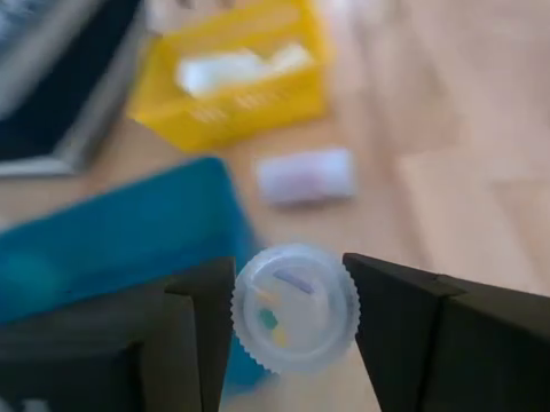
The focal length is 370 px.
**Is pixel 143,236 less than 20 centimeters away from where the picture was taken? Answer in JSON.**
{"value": false}

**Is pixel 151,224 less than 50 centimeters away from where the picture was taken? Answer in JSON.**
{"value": true}

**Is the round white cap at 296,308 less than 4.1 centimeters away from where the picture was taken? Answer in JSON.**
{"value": false}

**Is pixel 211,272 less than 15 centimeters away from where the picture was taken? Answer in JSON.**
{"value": true}

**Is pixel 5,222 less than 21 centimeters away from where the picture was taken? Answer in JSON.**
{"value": false}

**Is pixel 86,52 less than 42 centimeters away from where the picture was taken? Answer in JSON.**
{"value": true}

